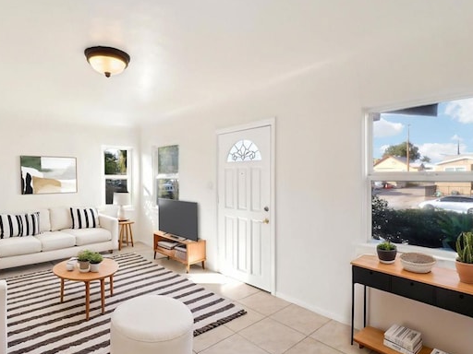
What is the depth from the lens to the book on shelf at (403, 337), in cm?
220.3
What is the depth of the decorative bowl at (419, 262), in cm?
218.2
